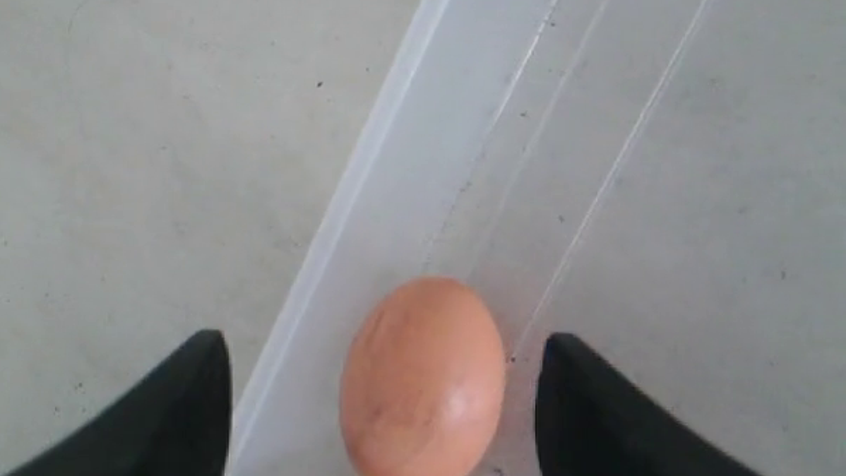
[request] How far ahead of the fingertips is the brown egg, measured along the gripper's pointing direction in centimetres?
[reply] 4.2 cm.
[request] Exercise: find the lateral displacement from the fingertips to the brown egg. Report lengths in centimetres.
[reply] Right by 0.9 cm.
